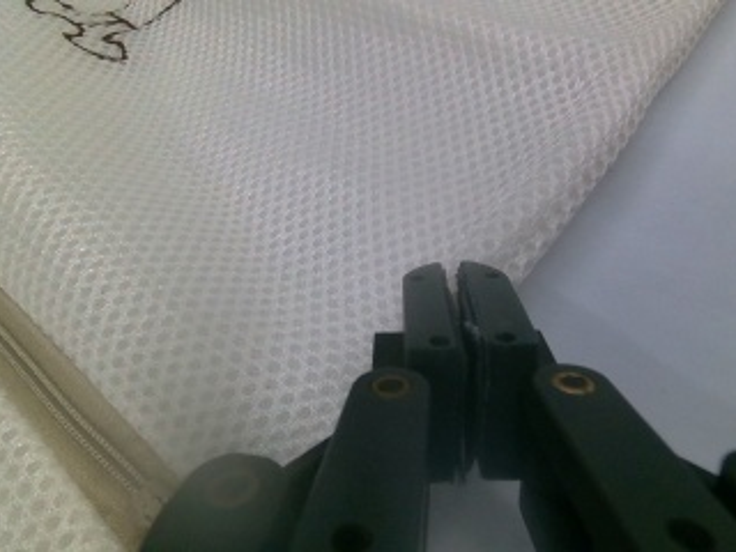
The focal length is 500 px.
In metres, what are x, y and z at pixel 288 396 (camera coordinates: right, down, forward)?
(-0.016, 0.024, 0.103)

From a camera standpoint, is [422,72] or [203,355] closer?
[203,355]

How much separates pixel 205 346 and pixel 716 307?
125 mm

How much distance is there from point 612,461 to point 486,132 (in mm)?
131

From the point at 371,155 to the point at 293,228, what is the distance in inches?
1.56

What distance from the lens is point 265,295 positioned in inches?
5.04

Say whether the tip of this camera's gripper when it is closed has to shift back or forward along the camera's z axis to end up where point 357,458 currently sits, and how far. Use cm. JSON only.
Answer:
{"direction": "back", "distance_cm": 5.5}

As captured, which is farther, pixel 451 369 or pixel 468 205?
pixel 468 205

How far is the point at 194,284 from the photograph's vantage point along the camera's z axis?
0.419 feet

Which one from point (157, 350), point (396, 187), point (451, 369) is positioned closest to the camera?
point (451, 369)

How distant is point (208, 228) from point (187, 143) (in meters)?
0.05

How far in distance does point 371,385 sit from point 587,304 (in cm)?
7.7

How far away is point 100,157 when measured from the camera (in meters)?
0.17

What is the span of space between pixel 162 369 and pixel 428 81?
0.437 feet

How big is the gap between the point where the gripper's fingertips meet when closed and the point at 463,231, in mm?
32

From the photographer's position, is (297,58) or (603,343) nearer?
(603,343)

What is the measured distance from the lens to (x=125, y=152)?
0.18 m

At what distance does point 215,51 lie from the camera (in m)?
0.21

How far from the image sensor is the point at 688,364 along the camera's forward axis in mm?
116

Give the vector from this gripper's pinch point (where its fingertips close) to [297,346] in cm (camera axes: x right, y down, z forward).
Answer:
(-3.3, 0.9, 0.3)

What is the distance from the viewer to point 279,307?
0.12 m

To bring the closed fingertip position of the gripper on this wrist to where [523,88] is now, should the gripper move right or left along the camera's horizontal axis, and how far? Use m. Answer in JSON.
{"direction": "right", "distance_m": 0.036}

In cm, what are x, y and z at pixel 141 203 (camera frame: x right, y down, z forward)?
(-6.9, -2.2, 15.9)

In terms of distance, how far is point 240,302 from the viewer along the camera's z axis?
0.12 m

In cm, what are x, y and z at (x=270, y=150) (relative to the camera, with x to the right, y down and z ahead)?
(-3.4, -4.4, 17.7)

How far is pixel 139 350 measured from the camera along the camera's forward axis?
10.9 cm

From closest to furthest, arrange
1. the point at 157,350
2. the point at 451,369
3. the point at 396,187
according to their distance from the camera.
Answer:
the point at 451,369 < the point at 157,350 < the point at 396,187
